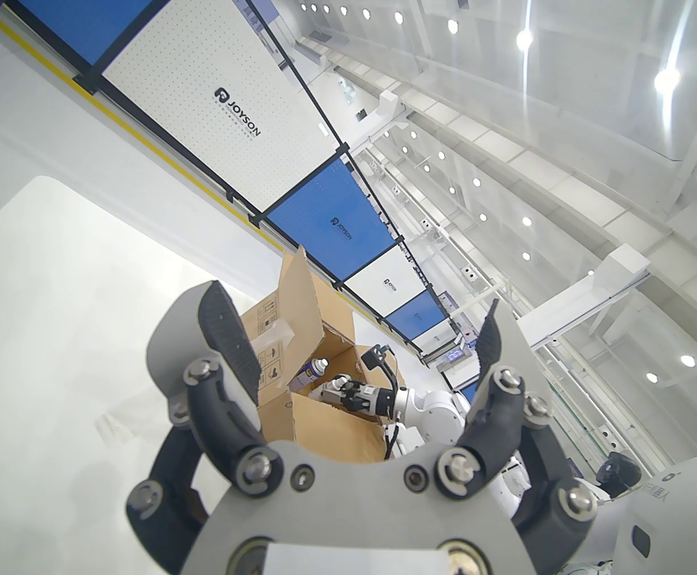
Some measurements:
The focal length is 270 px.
Depth of point (166,152) from the viewer in m? Number only.
Answer: 2.03
Depth of point (426,228) from the viewer in m? Number only.
Answer: 9.06
Depth of point (644,316) from the viewer in m? Number only.
Answer: 6.39
Depth of point (344,208) from the viewer in m? Number only.
Answer: 2.96
Depth of point (314,173) from the viewer in m? Number only.
Answer: 2.58
Depth of point (92,484) from the viewer in m? Number only.
Answer: 0.28
